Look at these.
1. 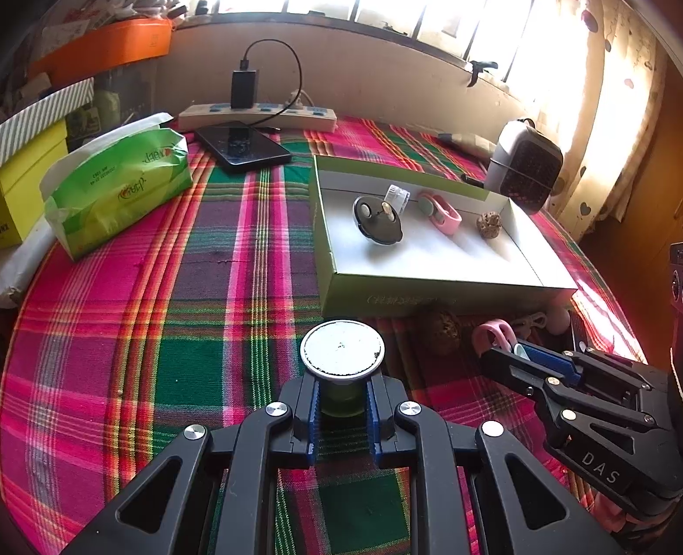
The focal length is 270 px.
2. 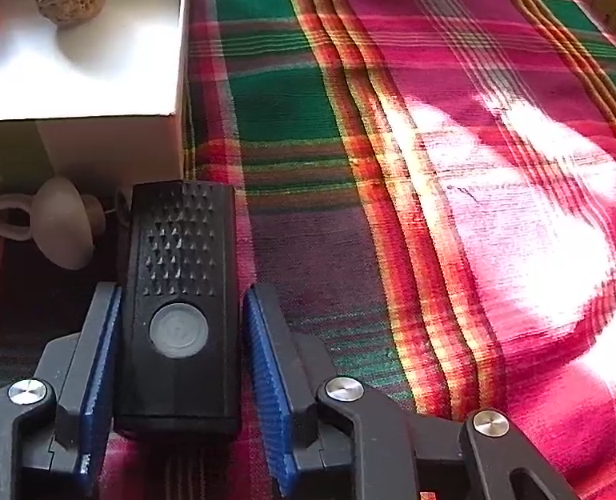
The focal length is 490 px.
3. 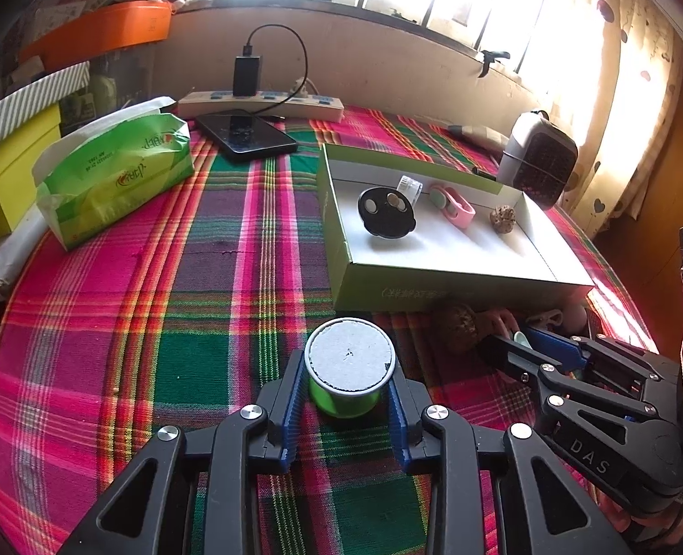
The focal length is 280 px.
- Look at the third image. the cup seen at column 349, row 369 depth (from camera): 10 cm.
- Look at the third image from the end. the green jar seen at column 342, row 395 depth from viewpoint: 10 cm.
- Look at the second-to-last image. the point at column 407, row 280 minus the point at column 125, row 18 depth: -4 cm.
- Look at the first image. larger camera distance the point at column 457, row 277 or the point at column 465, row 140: The point at column 465, row 140.
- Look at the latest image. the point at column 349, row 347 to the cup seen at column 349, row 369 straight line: 1 cm.
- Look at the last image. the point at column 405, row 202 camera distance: 20 cm.
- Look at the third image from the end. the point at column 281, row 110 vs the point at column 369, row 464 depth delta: 26 cm.
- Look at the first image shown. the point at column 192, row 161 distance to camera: 25 cm.
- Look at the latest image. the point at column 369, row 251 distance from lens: 19 cm.
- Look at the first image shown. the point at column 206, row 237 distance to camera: 18 cm.
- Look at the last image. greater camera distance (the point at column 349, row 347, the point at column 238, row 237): The point at column 238, row 237.
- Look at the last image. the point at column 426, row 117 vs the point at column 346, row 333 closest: The point at column 346, row 333.
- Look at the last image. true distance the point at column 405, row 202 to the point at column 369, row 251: 5 cm.
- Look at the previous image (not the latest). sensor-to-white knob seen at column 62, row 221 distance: 11 cm.
